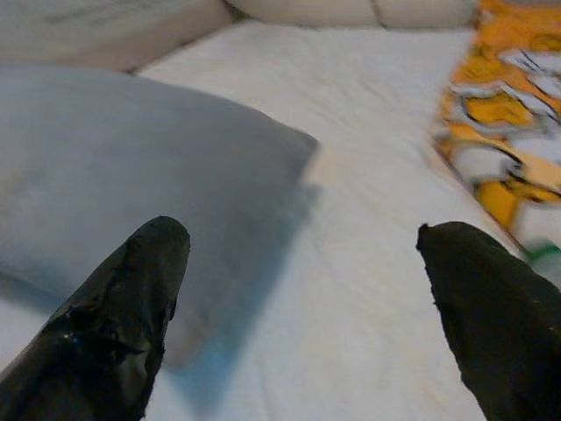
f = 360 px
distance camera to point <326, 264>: 32.9 cm
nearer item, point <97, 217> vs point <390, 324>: Point <97, 217>
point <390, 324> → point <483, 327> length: 21.9 cm
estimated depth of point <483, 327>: 7.5 cm
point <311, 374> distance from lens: 25.3 cm
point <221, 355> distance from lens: 26.5 cm
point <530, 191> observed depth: 34.5 cm
